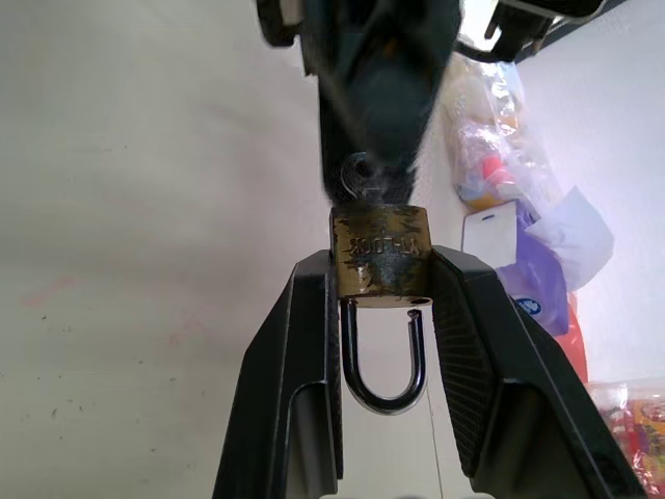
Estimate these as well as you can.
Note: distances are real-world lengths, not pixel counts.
Report the point-to-point distance between point x=63, y=334 and point x=388, y=254. Tell me briefly.
approx 111 mm
Report the point-to-point distance between point x=334, y=208 and point x=413, y=389. Tell me briefly.
approx 46 mm
Report the point-to-point distance between point x=236, y=150 and point x=73, y=396. Tell me briefly.
approx 135 mm
distance from camera to point x=334, y=208? Tell me briefly.
I'd say 102 mm.
Need depth of point x=73, y=396 from the camera. Tell me briefly.
129 mm or so.
How far away does point x=413, y=389 sit from the point where this was shot? Tell me briefly.
Somewhere near 92 mm.
When you look at this picture and think about how far things are from the camera, which would you say is nearer, point x=236, y=150 or point x=388, y=254? Tell me briefly.
That's point x=388, y=254.
